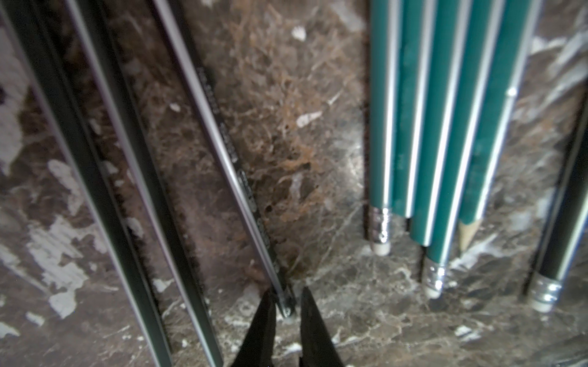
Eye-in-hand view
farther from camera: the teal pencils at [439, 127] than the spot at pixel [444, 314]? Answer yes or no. no
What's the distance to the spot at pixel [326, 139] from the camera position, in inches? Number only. 2.5
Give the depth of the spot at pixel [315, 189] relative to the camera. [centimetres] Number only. 7.2
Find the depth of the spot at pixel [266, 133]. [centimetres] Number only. 6.4
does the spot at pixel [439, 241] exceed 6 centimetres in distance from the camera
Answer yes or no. yes
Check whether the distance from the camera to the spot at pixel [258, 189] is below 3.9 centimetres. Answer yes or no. no
